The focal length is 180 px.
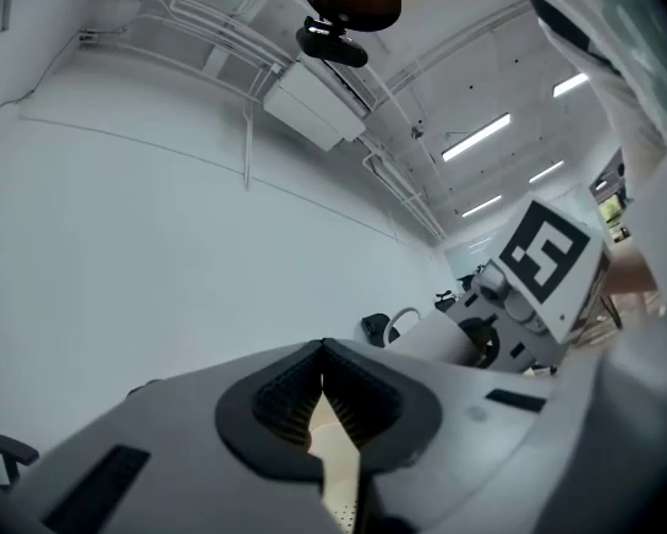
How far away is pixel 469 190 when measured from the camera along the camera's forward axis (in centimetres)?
439.6

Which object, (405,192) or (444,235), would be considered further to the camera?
(444,235)

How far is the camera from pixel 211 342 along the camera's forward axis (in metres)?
0.637

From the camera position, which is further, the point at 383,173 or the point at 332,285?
the point at 383,173

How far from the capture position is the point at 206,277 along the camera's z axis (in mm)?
701

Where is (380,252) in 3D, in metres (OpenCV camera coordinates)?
(0.556, -0.164, 2.181)

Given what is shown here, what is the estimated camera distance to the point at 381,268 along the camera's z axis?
2046 millimetres

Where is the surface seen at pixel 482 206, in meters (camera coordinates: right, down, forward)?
(4.161, -1.577, 4.262)

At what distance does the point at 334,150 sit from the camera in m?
2.333

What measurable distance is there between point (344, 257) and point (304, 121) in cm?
127.6

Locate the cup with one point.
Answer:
(437, 336)

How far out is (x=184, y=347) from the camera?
551 mm

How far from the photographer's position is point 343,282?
1.448 meters

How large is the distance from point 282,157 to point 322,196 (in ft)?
1.669

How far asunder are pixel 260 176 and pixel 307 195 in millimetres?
453

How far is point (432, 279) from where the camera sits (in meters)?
3.851

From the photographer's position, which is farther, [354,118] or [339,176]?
[339,176]

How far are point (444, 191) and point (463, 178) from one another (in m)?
0.582
